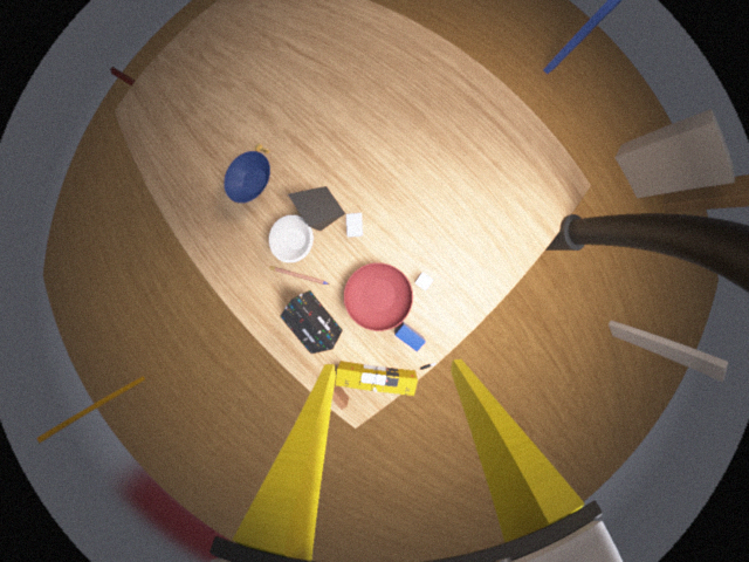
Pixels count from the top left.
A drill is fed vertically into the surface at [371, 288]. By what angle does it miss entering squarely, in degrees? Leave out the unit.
1
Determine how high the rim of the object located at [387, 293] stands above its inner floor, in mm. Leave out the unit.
30
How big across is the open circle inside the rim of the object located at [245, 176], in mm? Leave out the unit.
116
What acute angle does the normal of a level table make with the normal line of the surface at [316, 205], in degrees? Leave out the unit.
54
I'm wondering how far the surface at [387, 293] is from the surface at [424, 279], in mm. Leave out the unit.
79
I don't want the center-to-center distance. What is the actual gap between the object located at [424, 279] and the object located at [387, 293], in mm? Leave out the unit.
11
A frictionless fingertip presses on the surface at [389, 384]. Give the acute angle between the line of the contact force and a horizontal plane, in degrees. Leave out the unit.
90
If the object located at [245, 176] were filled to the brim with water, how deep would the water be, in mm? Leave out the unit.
38
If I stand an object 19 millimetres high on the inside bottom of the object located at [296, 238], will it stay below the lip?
yes
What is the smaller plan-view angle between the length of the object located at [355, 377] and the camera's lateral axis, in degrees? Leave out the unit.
8
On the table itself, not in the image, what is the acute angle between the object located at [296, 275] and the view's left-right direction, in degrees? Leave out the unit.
15
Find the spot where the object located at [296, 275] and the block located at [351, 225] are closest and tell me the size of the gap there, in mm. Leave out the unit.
100
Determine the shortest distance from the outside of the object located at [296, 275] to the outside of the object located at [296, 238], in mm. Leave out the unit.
35
